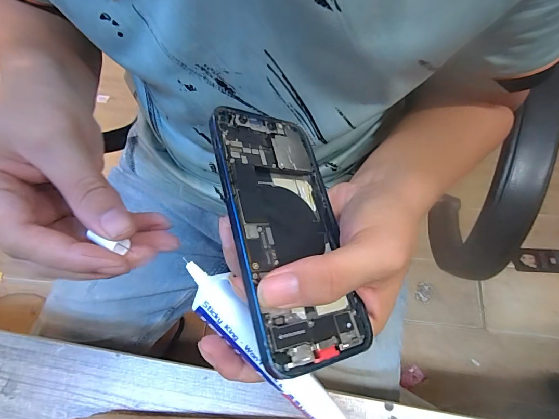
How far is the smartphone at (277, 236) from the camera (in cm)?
18.9
